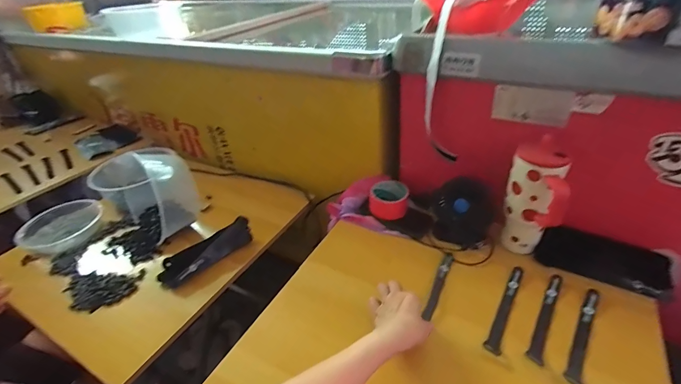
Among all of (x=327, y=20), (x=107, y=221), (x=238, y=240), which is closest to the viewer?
(x=238, y=240)

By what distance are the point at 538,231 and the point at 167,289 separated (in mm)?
785

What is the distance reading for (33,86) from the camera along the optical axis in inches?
67.23

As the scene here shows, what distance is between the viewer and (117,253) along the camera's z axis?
86.5 centimetres

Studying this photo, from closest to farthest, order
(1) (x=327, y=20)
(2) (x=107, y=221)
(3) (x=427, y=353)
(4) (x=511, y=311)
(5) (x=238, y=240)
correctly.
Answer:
(3) (x=427, y=353) < (4) (x=511, y=311) < (5) (x=238, y=240) < (2) (x=107, y=221) < (1) (x=327, y=20)

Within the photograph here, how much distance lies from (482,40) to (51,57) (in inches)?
95.56

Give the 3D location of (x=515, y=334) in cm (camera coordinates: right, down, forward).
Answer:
(27.9, 22.6, 54.6)

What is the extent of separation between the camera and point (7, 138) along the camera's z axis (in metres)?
1.485

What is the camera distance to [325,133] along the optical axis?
1424mm

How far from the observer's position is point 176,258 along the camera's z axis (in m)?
0.783

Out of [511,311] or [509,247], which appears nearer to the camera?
[511,311]

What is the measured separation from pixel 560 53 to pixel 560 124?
122 millimetres

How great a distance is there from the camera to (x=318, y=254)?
0.700 meters

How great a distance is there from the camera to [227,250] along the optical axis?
0.831 meters

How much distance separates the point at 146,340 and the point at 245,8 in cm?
170.1

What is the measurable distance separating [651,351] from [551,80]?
448mm

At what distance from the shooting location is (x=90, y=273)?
0.821m

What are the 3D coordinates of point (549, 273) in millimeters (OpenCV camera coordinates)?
(389, 150, 635)

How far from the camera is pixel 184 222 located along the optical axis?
34.59 inches

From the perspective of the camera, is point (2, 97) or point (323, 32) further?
point (323, 32)

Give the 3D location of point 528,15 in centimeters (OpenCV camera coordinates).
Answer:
(115.4, -108.3, 209.5)

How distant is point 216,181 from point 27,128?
108.7cm

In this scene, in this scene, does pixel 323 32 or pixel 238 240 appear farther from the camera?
pixel 323 32
